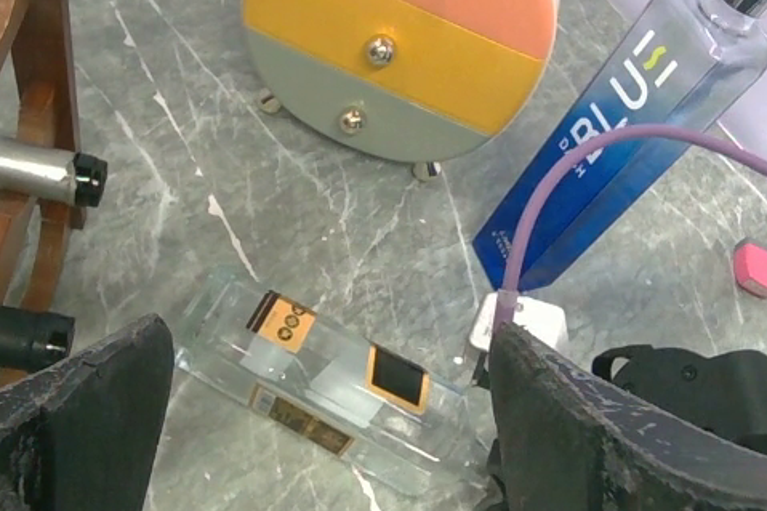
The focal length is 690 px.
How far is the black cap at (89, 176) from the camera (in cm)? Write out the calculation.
True size ≈ 2.7 cm
Edge pixels: (89, 156), (89, 207)
Size in the image = 207 - 156 = 51 px
Distance from the camera = focal length × true size / size in the image = 690 × 2.7 / 51 = 36.5 cm
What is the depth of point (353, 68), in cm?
53.6
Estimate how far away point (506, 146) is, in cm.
69.0
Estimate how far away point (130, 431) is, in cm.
12.2
